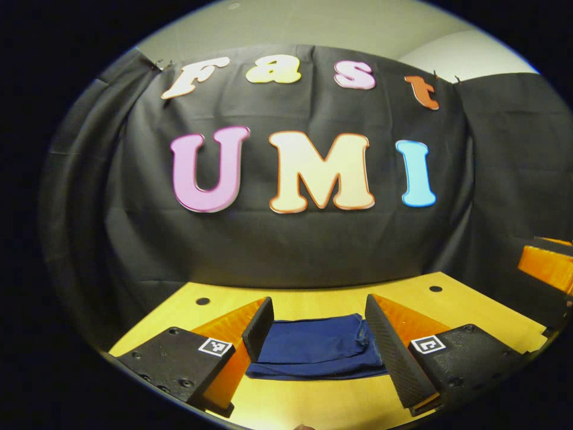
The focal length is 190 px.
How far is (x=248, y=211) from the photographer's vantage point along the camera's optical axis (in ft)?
1.981

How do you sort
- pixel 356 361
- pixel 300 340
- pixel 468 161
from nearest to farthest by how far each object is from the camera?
pixel 356 361 < pixel 300 340 < pixel 468 161

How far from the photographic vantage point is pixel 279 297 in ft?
2.016

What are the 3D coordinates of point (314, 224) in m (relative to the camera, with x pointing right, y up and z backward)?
(0.090, -0.033, -0.601)

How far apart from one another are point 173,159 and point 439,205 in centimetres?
104.2

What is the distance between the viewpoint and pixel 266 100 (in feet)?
1.993

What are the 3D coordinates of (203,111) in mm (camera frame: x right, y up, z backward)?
(-353, 460, -611)

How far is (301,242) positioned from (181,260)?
1.636 feet

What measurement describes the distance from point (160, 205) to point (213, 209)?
0.257 metres

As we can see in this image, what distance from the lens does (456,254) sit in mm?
588

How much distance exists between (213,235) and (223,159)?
290 millimetres

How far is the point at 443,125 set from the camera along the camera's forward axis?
0.549 meters

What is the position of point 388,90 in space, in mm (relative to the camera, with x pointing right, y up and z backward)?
(407, 627, -574)

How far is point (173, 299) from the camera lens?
566 millimetres

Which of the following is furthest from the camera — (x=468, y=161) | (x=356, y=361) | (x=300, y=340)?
(x=468, y=161)

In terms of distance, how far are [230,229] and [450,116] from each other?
1.136 meters

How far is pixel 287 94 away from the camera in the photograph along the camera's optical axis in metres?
0.605

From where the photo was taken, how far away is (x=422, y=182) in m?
0.551

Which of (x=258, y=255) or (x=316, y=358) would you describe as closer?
(x=316, y=358)

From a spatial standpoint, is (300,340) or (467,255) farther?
(467,255)

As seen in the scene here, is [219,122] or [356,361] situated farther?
[219,122]

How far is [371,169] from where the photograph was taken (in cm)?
58.0

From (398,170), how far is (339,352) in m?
0.655
